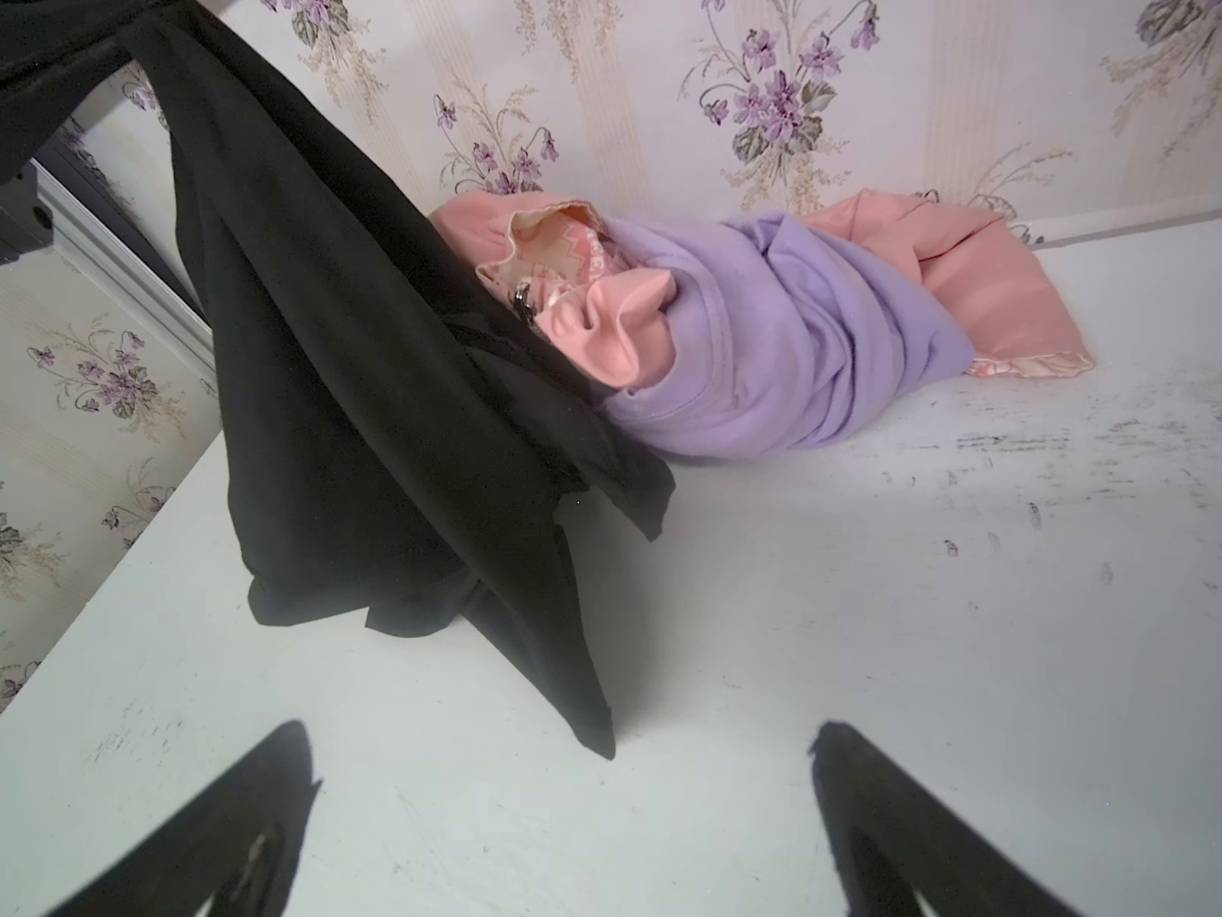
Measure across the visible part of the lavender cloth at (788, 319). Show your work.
Physical span ≈ 13.0 cm
Opposite edges: (788, 215), (788, 448)
Span in the image = 448 − 215 = 233 px
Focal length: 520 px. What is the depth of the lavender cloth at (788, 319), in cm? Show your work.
Distance from the camera = focal length × physical span / span in the image = 520 × 13.0 / 233 = 29.0 cm
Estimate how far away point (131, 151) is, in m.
0.600
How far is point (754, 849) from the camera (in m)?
0.219
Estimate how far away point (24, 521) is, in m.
0.592
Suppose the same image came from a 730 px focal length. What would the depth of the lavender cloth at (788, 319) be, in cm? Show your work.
Distance from the camera = focal length × physical span / span in the image = 730 × 13.0 / 233 = 40.7 cm
